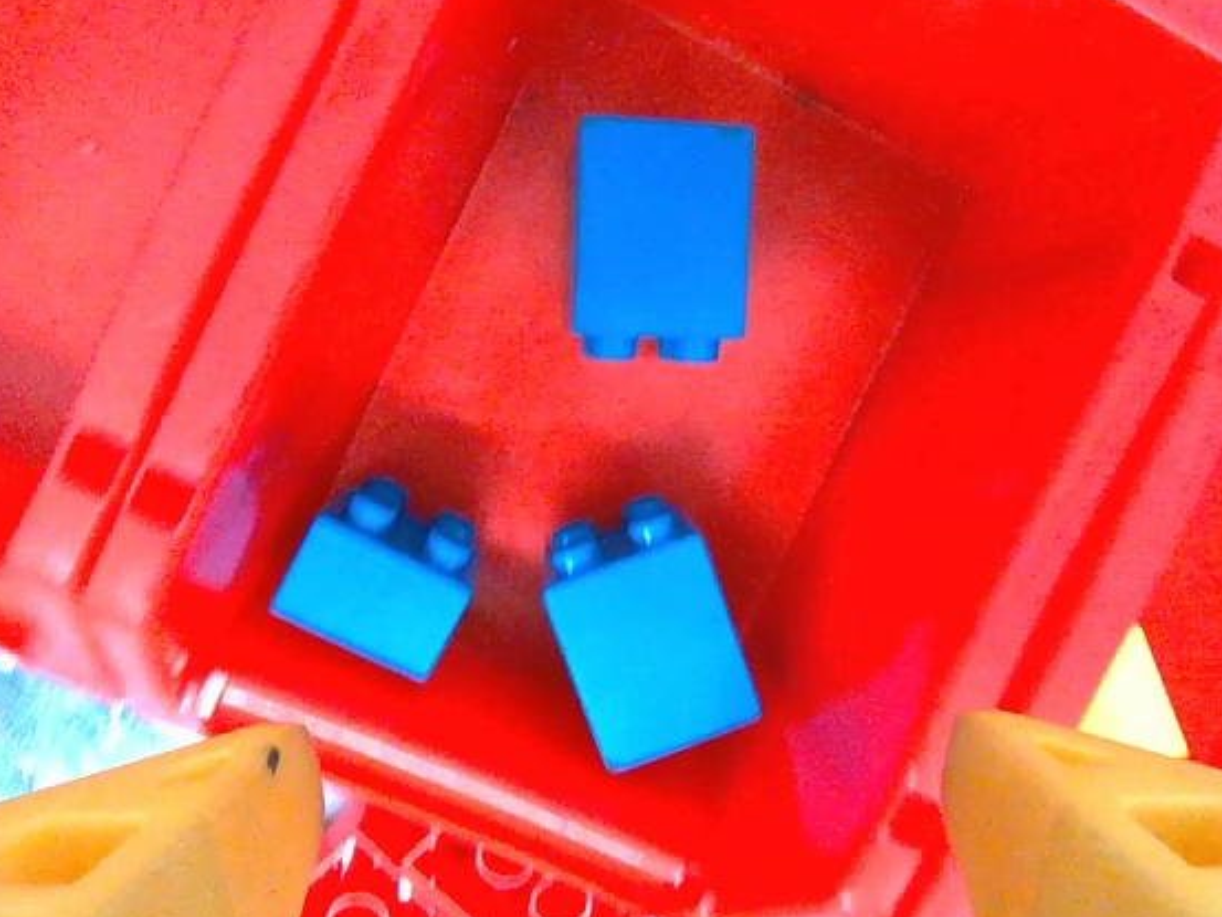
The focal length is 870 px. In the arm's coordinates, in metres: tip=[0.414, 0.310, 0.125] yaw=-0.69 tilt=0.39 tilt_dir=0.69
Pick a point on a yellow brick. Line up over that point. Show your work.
Yellow brick: at (1141, 686)
Where the gripper would land: (601, 604)
Offset right in the picture: about 0.110 m
Offset up in the picture: about -0.022 m
Picture right, in the arm's axes = (cos(yaw), sin(yaw)) = (cos(-0.69), sin(-0.69)) = (0.771, -0.637)
Picture up, in the arm's axes = (-sin(yaw), cos(yaw)) = (0.637, 0.771)
Move = offset right * picture right + offset up * picture up = 0.110 * (0.771, -0.637) + (-0.022) * (0.637, 0.771) = (0.071, -0.087) m
Goal = tip + move = (0.414, 0.310) + (0.071, -0.087) = (0.485, 0.223) m
Distance to move = sqrt(0.071^2 + (-0.087)^2) = 0.112 m
Lined up to begin with (within 0.02 m)? 0.112 >= 0.02, so no
